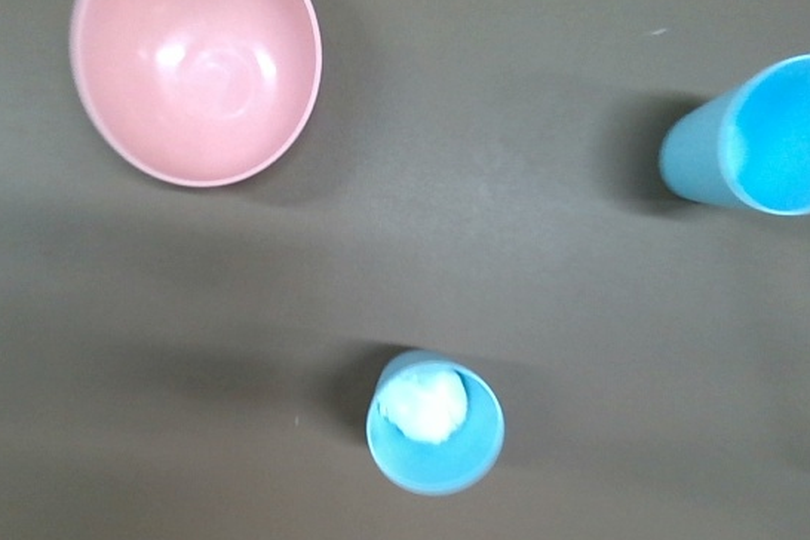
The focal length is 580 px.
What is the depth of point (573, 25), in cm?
34.6
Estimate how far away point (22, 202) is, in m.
0.375
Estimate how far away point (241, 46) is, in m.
0.337
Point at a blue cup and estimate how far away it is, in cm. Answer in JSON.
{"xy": [425, 469], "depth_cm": 35.6}
